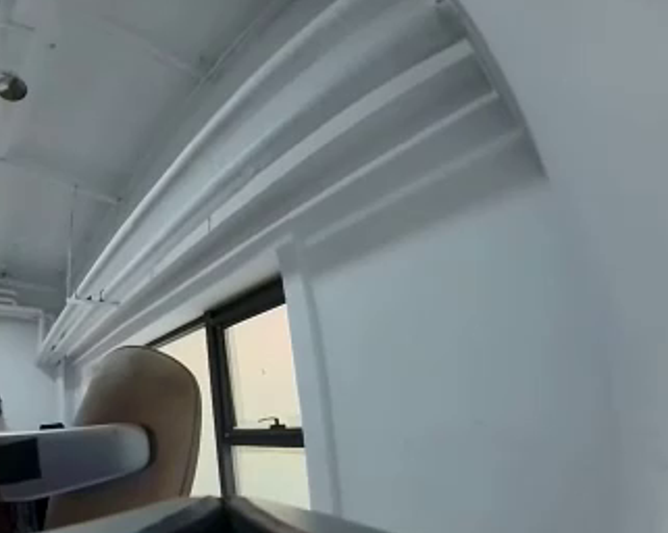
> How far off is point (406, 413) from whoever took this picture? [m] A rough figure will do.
1.0 meters
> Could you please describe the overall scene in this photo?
The photo looks up at a pale indoor space with white walls and long pipes or beams running along the upper wall. A dark-framed window lets in light on the lower left side. In front of it is the rounded back of a tan seat, with part of a light-coloured surface beside it.
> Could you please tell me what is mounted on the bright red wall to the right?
The wall on the right is not red but a plain whitish colour, and nothing appears to be mounted on its broad blank area.
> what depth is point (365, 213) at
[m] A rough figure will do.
1.3 meters
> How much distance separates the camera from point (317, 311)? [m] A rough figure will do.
1.4 meters
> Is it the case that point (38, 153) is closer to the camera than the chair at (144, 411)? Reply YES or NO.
NO
